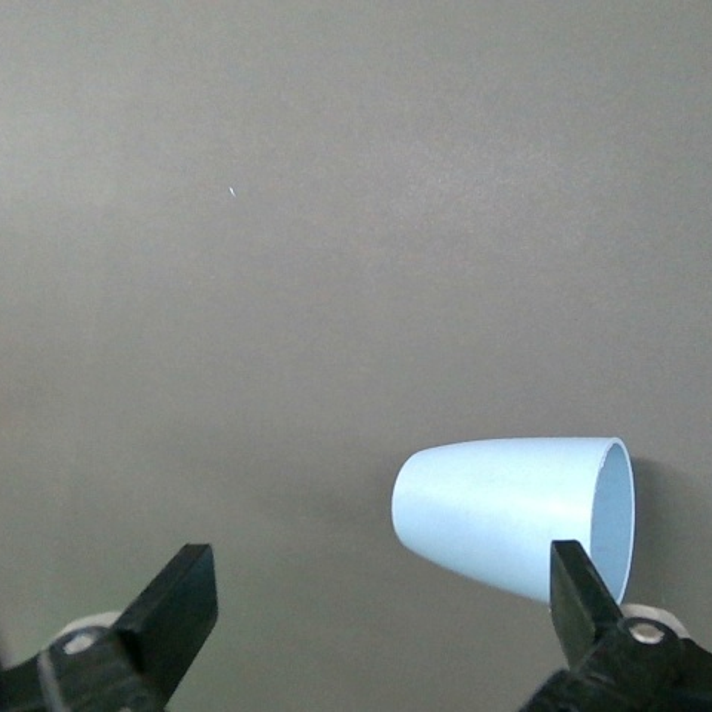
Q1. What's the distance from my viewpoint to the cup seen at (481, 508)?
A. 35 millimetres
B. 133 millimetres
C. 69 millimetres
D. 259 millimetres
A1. D

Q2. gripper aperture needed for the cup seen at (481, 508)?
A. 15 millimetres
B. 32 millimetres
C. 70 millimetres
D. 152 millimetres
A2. C

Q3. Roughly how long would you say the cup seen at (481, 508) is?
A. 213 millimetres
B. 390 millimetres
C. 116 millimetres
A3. C

